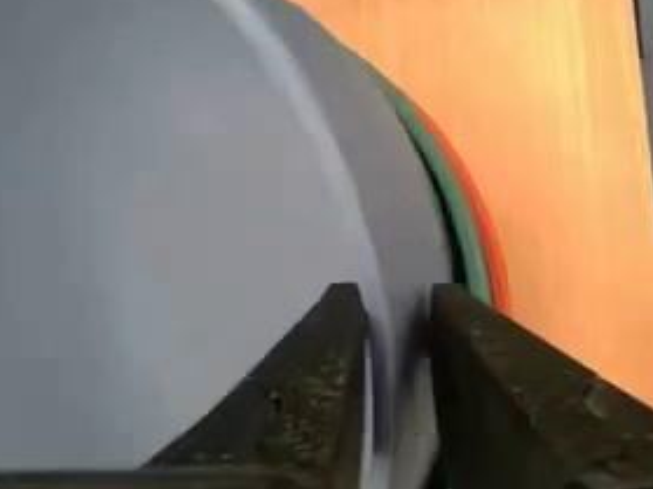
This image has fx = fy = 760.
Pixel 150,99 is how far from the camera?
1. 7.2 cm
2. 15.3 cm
2
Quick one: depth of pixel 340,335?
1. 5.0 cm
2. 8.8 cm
2
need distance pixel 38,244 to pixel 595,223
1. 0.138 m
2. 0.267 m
1
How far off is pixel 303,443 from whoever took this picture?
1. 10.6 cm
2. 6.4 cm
2
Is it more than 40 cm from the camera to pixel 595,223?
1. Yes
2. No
2
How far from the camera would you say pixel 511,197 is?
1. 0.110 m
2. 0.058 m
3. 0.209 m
3
